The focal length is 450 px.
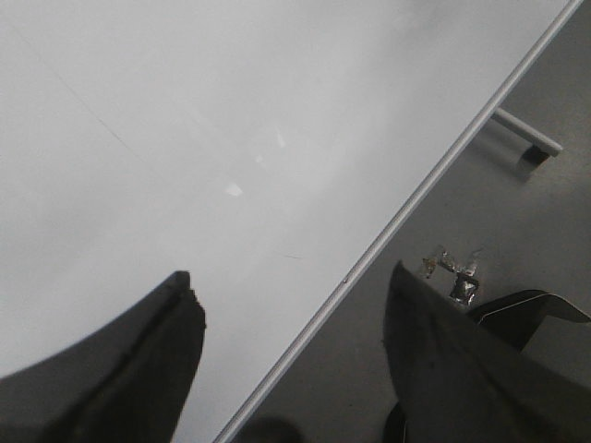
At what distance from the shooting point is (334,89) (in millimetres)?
337

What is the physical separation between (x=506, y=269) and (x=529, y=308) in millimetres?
175

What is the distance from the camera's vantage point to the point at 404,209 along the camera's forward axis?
0.45 metres

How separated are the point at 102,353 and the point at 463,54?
1.375 feet

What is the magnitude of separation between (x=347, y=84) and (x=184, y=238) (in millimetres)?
165

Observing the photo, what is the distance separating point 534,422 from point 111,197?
0.24 metres

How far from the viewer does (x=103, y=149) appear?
0.25 metres

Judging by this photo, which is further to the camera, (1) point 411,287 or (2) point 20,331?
(2) point 20,331

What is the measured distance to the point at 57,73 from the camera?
0.22 meters

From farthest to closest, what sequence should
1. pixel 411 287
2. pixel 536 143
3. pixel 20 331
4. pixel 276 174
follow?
pixel 536 143 → pixel 276 174 → pixel 20 331 → pixel 411 287

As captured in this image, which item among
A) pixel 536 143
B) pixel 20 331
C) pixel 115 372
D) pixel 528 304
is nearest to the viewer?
pixel 115 372

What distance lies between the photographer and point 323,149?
1.153 feet

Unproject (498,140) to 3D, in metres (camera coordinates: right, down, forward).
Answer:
(0.544, -0.162, 1.228)

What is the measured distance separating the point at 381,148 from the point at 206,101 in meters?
0.17

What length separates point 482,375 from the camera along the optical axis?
0.245ft

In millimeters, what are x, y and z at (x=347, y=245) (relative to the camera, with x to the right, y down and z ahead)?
(47, 40, 411)

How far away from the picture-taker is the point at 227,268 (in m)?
0.33

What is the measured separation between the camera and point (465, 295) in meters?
1.10

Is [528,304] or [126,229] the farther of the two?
[528,304]

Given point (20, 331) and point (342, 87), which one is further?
point (342, 87)

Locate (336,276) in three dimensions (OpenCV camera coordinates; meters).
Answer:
(0.037, 0.069, 0.416)

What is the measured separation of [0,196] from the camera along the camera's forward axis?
0.741 ft

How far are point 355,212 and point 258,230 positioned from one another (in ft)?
0.34
